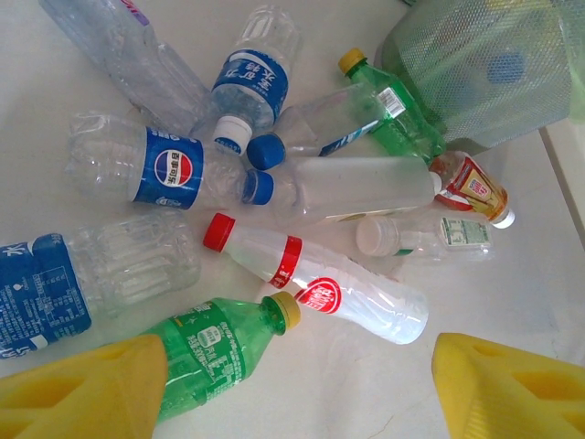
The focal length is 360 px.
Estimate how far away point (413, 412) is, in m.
0.353
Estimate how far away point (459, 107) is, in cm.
40.4
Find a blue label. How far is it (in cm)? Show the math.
Position in the image: (43, 308)
Edge pixels: (13, 245), (47, 344)
Apparent size = sqrt((47 - 13)**2 + (344 - 245)**2) = 105 px
Physical size ~ 5.9 cm
Distance from the camera = focal length * physical size / apparent size = 360 * 5.9 / 105 = 20.2 cm
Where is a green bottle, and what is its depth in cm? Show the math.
Position in the image: (216, 342)
Edge pixels: (202, 303), (237, 383)
Apparent size = sqrt((237 - 202)**2 + (383 - 303)**2) = 87 px
Physical size ~ 5.7 cm
Distance from the camera = focal length * physical size / apparent size = 360 * 5.7 / 87 = 23.6 cm
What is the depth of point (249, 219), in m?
0.329
